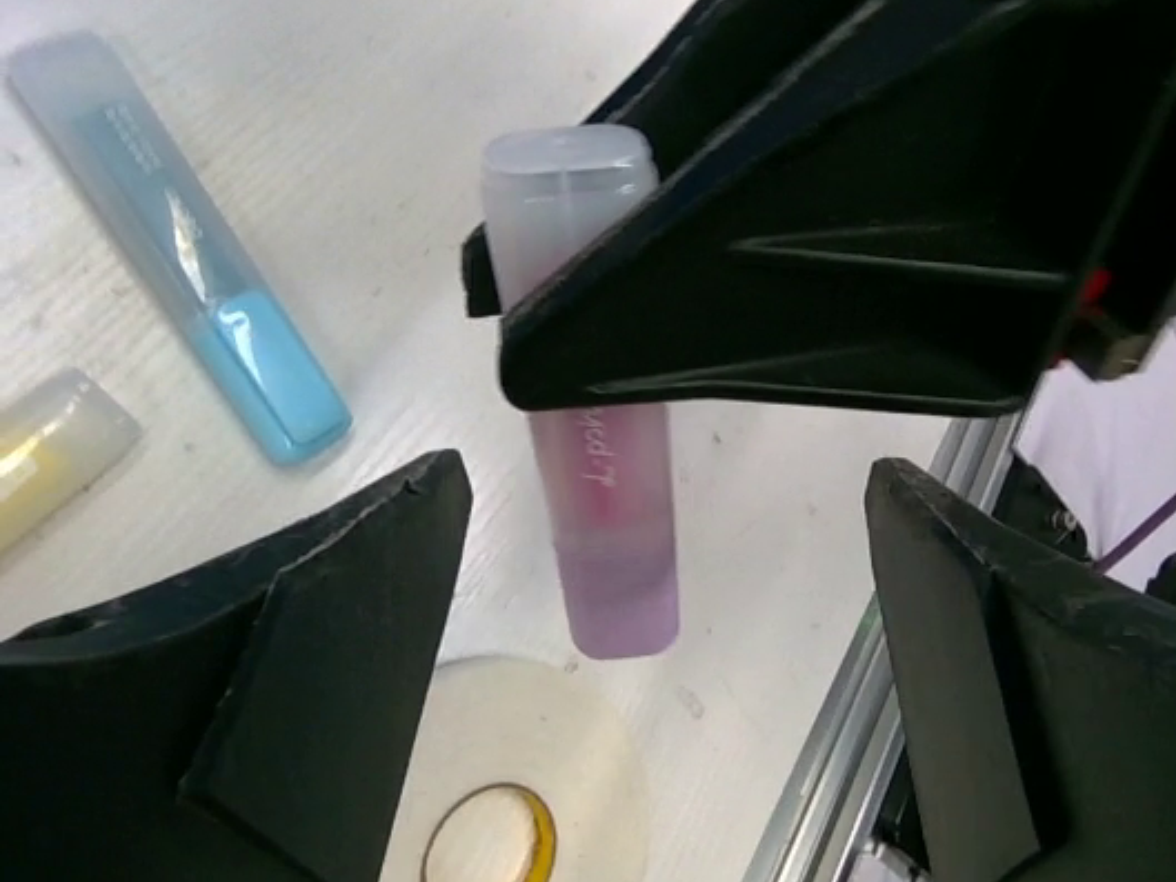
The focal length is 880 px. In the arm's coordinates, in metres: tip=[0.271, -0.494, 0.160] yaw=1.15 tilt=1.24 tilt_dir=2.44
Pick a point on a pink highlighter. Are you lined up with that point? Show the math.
Pink highlighter: pixel (561, 185)
Where the gripper would land, going straight down: (384, 527)
Offset right in the picture ≈ -0.039 m, ignoring height (the point only appears right of the landing spot because of the viewpoint)
Offset up in the picture ≈ 0.030 m
Picture right, in the arm's axes = (cos(yaw), sin(yaw)) = (cos(1.15), sin(1.15)) = (0.408, 0.913)
Picture up, in the arm's axes = (-sin(yaw), cos(yaw)) = (-0.913, 0.408)
Move = offset right × picture right + offset up × picture up = -0.039 × (0.408, 0.913) + 0.030 × (-0.913, 0.408) = (-0.043, -0.023) m
New position = tip + move = (0.271, -0.494) + (-0.043, -0.023) = (0.228, -0.517) m
Distance to move = √((-0.043)² + (-0.023)²) = 0.049 m
Lined up (within 0.02 m)? 0.049 ≥ 0.02, so no
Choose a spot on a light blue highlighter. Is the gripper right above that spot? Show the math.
Light blue highlighter: pixel (72, 81)
Where the gripper would land, going straight down: (384, 527)
Offset right in the picture ≈ -0.092 m
Offset up in the picture ≈ 0.102 m
Picture right, in the arm's axes = (cos(yaw), sin(yaw)) = (cos(1.15), sin(1.15)) = (0.408, 0.913)
Picture up, in the arm's axes = (-sin(yaw), cos(yaw)) = (-0.913, 0.408)
Move = offset right × picture right + offset up × picture up = -0.092 × (0.408, 0.913) + 0.102 × (-0.913, 0.408) = (-0.131, -0.042) m
New position = tip + move = (0.271, -0.494) + (-0.131, -0.042) = (0.140, -0.536) m
Distance to move = √((-0.131)² + (-0.042)²) = 0.138 m
Lined up (within 0.02 m)? 0.138 ≥ 0.02, so no
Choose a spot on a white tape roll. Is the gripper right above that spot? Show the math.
White tape roll: pixel (505, 725)
Where the gripper would land, going straight down: (384, 527)
Offset right in the picture ≈ 0.039 m
Offset up in the picture ≈ -0.056 m
Picture right, in the arm's axes = (cos(yaw), sin(yaw)) = (cos(1.15), sin(1.15)) = (0.408, 0.913)
Picture up, in the arm's axes = (-sin(yaw), cos(yaw)) = (-0.913, 0.408)
Move = offset right × picture right + offset up × picture up = 0.039 × (0.408, 0.913) + (-0.056) × (-0.913, 0.408) = (0.067, 0.013) m
New position = tip + move = (0.271, -0.494) + (0.067, 0.013) = (0.338, -0.481) m
Distance to move = √(0.067² + 0.013²) = 0.068 m
Lined up (within 0.02 m)? 0.068 ≥ 0.02, so no
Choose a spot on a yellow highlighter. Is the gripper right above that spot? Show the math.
Yellow highlighter: pixel (67, 434)
Where the gripper would land, going straight down: (384, 527)
Offset right in the picture ≈ -0.079 m
Offset up in the picture ≈ 0.016 m
Picture right, in the arm's axes = (cos(yaw), sin(yaw)) = (cos(1.15), sin(1.15)) = (0.408, 0.913)
Picture up, in the arm's axes = (-sin(yaw), cos(yaw)) = (-0.913, 0.408)
Move = offset right × picture right + offset up × picture up = -0.079 × (0.408, 0.913) + 0.016 × (-0.913, 0.408) = (-0.047, -0.066) m
New position = tip + move = (0.271, -0.494) + (-0.047, -0.066) = (0.224, -0.560) m
Distance to move = √((-0.047)² + (-0.066)²) = 0.081 m
Lined up (within 0.02 m)? 0.081 ≥ 0.02, so no
